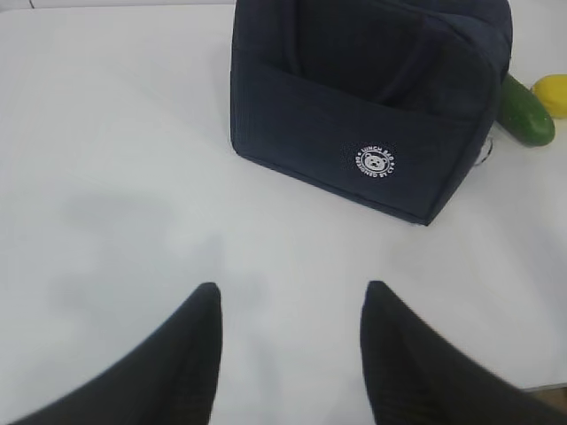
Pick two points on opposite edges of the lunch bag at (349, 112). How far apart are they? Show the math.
Physical size ≈ 23.3 cm
Endpoints: (229, 112), (496, 112)
Size in the image = 496 - 229 = 267 px
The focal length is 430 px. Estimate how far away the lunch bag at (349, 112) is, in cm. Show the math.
Distance from the camera = focal length · physical size / size in the image = 430 · 23.3 / 267 = 37.5 cm
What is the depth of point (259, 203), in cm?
42.7
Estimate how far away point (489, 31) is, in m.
0.31
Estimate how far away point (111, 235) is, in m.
0.40
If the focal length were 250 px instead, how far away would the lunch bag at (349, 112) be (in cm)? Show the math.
Distance from the camera = focal length · physical size / size in the image = 250 · 23.3 / 267 = 21.8 cm
